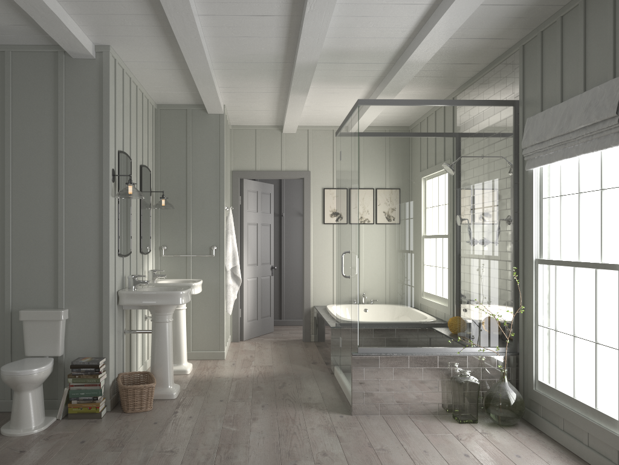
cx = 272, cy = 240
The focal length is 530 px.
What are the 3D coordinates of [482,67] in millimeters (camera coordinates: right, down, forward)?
(1798, -1481, 4570)

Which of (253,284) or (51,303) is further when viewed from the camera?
(253,284)

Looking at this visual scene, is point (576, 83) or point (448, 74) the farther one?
point (448, 74)

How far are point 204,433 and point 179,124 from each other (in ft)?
11.3

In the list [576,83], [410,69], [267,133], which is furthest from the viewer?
[267,133]

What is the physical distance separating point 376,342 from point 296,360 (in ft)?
6.36

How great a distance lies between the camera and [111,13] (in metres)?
3.49

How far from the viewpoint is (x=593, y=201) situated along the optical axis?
10.4ft

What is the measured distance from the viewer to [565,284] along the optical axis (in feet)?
11.2

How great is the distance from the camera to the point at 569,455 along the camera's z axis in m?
3.25

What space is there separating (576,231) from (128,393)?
10.8ft

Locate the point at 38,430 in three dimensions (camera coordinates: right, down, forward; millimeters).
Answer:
(-1586, 1289, 3632)

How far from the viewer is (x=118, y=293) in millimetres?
4252

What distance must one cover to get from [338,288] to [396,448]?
6.34ft

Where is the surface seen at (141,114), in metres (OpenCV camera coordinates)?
(-1.26, -1.23, 5.18)

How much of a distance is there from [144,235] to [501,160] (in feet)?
10.7

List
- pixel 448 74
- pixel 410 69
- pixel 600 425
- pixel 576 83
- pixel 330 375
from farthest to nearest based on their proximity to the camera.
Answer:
1. pixel 330 375
2. pixel 448 74
3. pixel 410 69
4. pixel 576 83
5. pixel 600 425

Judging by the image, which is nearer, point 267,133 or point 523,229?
point 523,229

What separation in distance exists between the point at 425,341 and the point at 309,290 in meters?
2.93

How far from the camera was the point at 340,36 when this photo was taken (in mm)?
3881

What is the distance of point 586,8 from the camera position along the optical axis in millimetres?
3165

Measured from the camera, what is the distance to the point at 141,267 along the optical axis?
5153 mm

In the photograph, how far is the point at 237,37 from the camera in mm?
3905
